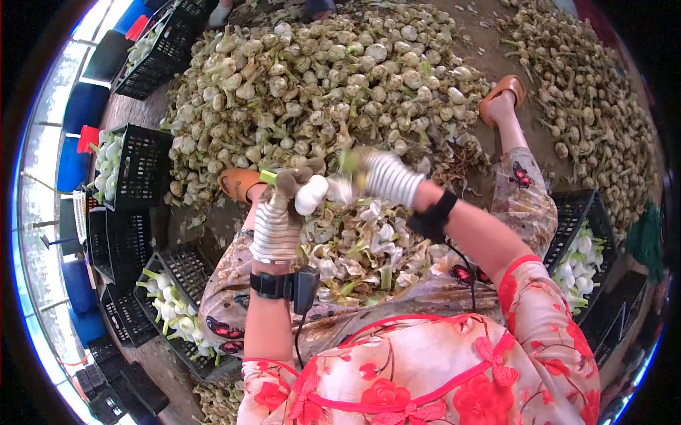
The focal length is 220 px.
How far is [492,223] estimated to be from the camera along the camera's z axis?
9.60 inches

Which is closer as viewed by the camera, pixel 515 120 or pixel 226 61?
pixel 226 61

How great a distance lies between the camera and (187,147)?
0.50 metres

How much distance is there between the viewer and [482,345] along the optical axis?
15.5 cm

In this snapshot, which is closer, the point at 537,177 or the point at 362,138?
the point at 537,177

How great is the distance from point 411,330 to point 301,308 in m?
0.16

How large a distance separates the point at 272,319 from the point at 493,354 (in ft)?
0.93

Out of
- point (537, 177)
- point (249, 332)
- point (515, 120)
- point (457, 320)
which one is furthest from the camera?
point (515, 120)

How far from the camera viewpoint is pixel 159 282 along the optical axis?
18.82 inches

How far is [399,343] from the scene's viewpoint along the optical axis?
21.1 centimetres

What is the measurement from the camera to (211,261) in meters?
0.68

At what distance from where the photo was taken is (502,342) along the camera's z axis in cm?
14.8

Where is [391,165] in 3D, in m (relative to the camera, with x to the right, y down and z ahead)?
(0.068, -0.088, 0.309)

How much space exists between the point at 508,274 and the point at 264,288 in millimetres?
332

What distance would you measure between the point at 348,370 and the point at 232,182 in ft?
1.96

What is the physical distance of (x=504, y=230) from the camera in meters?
0.24

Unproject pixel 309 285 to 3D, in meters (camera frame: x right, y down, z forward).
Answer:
(-0.049, 0.082, 0.288)

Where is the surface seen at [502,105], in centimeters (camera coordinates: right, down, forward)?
(46.7, -35.8, 45.1)

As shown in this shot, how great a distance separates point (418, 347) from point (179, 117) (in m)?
0.77

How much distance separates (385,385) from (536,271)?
0.23m

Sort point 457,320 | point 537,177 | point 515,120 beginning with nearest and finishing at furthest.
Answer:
1. point 457,320
2. point 537,177
3. point 515,120

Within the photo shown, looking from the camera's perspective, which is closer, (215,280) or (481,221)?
(481,221)

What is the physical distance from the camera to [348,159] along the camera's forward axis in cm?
34.7
